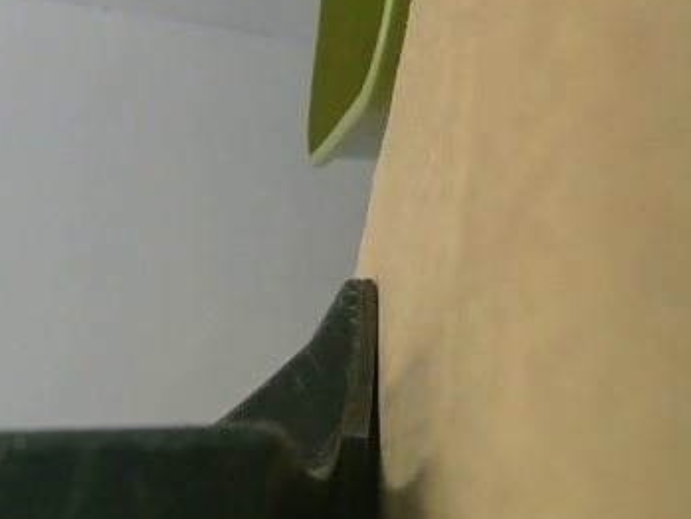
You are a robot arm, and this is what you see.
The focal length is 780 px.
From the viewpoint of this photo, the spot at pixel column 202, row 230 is 80 centimeters away.
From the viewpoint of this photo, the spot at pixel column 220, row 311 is 78 centimeters away.
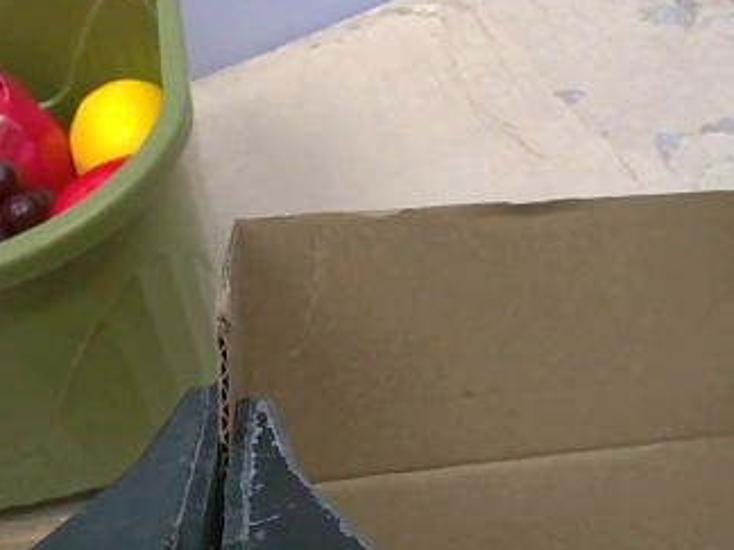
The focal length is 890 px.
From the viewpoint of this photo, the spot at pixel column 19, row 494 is 35 centimeters away.
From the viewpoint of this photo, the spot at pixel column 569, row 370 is 20 centimeters away.
